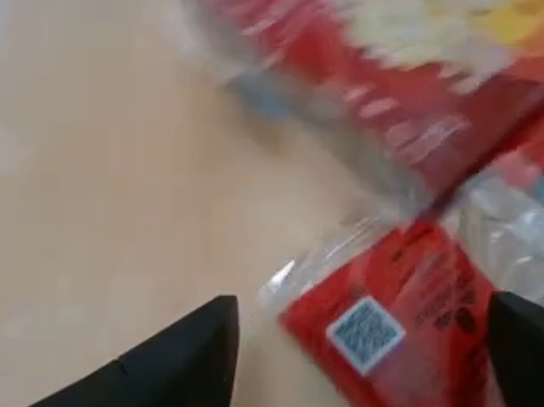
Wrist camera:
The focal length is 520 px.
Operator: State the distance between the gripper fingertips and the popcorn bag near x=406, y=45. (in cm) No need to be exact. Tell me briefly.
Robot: About 7 cm.
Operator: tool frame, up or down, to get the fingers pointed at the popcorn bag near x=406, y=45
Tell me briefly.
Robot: Go up.
